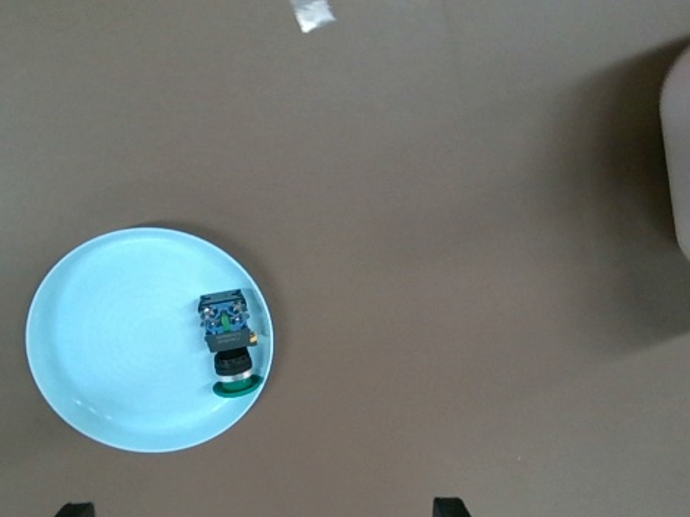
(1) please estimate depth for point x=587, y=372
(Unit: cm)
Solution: 53.1 centimeters
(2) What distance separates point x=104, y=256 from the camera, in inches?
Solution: 16.4 inches
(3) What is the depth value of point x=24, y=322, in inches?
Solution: 16.4 inches
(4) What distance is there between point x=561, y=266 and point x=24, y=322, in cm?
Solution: 44.1 centimeters
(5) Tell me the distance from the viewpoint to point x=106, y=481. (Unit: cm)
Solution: 45.9 centimeters
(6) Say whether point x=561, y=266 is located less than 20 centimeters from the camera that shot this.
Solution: no
